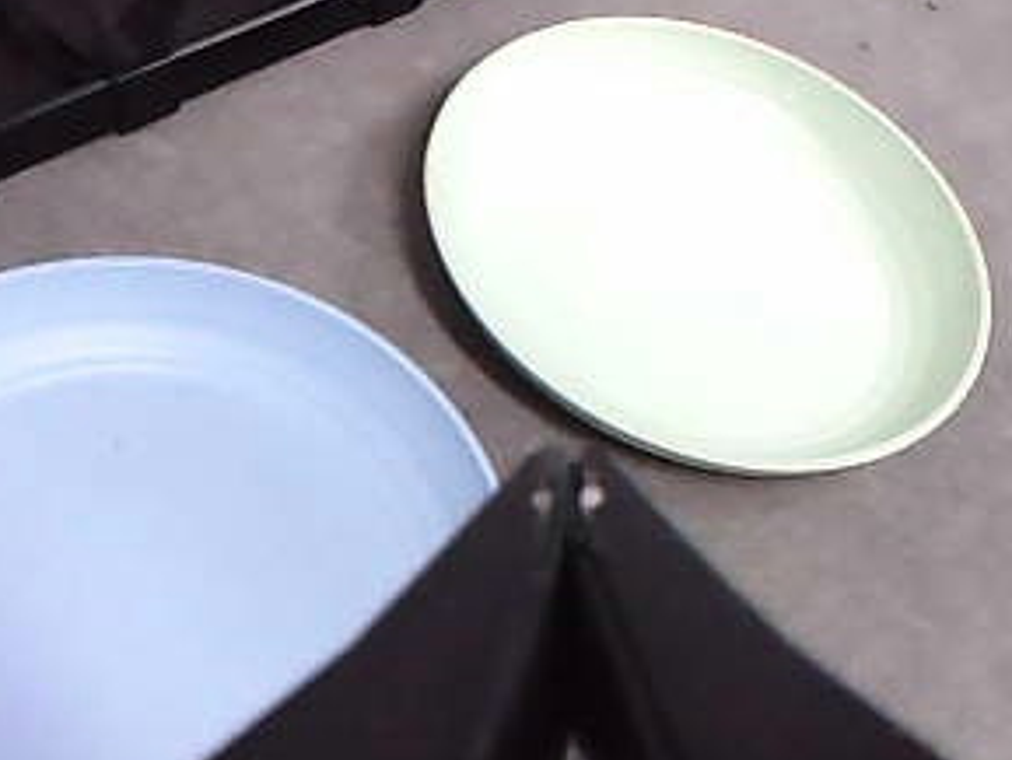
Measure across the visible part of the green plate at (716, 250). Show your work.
Real size ≈ 20.3 cm
Edges: (439, 113), (971, 380)
Apparent size = √((971 - 439)² + (380 - 113)²) = 595 px
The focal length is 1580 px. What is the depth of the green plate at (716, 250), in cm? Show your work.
Depth = focal length × real size / apparent size = 1580 × 20.3 / 595 = 53.9 cm
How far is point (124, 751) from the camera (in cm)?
39.4
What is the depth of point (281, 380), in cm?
46.8
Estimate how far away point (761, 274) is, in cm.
55.8
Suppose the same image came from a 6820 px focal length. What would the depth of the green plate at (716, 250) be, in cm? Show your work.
Depth = focal length × real size / apparent size = 6820 × 20.3 / 595 = 232.7 cm
